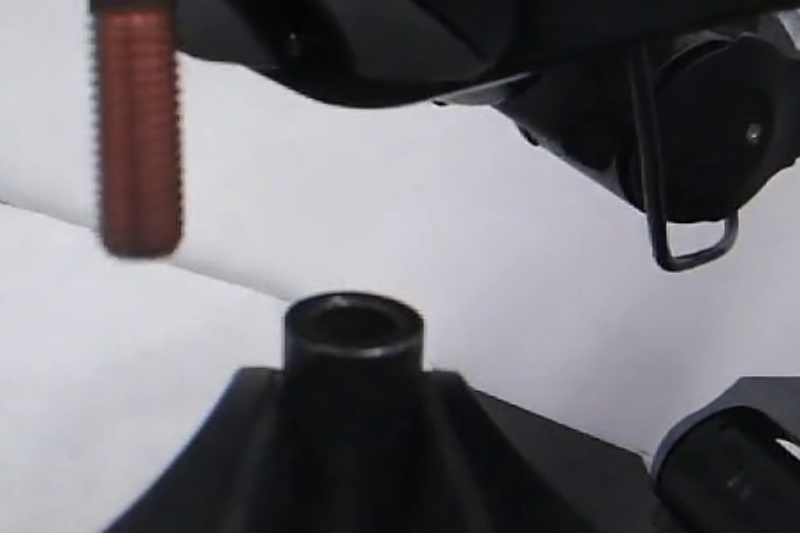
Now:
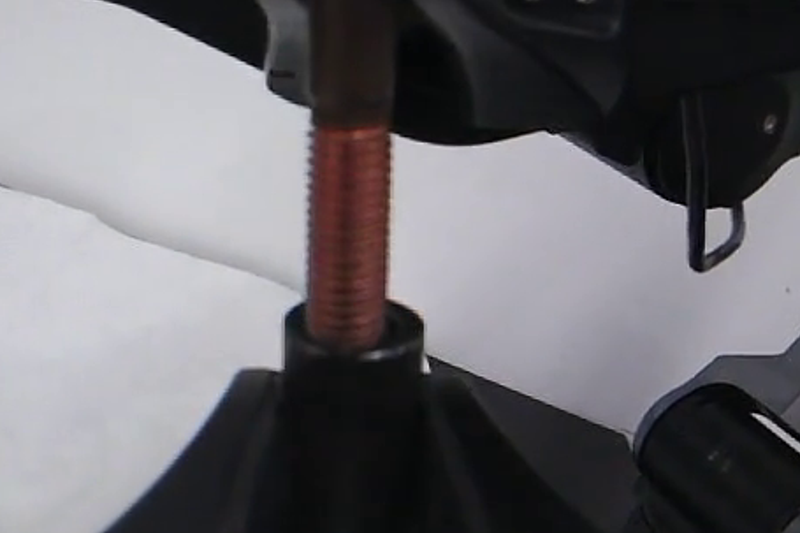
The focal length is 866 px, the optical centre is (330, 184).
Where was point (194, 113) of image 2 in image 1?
[194, 125]
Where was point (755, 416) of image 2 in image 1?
[779, 441]
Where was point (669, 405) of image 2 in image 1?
[688, 428]
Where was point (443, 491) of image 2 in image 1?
on the gripper
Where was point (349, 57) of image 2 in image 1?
moved
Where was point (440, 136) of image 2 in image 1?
moved
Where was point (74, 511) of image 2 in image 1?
out of view
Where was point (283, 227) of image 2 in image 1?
[286, 242]
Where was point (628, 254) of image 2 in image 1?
[642, 269]
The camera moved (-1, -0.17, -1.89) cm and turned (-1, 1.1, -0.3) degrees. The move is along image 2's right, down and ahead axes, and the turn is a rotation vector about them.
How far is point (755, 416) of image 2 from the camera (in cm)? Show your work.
Match in image 1: (779, 441)
Lens distortion: small
Without the rotation = (779, 441) rotated by (1, -1.1, 0.3) degrees = (755, 425)
Parallax in y = 425 - 416 = 9 px, too small to triangulate
Estimated depth ≈ 42.5 cm
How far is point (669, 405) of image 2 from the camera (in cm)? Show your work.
Match in image 1: (688, 428)
Lens distortion: small
Without the rotation = (688, 428) rotated by (1, -1.1, 0.3) degrees = (666, 412)
Parallax in y = 412 - 405 = 7 px, too small to triangulate
Estimated depth ≈ 45.4 cm
